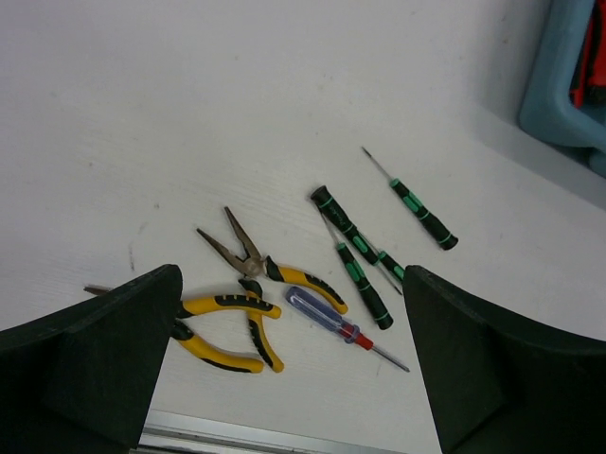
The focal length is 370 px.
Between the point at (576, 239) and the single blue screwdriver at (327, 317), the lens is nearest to the single blue screwdriver at (327, 317).
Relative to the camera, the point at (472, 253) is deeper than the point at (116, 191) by 11.2 centimeters.
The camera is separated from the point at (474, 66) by 41.8 centimeters.
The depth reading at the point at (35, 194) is 29.0 centimeters.
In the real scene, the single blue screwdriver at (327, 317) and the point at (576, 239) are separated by 35.6 centimeters, point to point.
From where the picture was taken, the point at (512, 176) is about 43.6 centimeters away.
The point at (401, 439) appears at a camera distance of 39.6 centimeters.
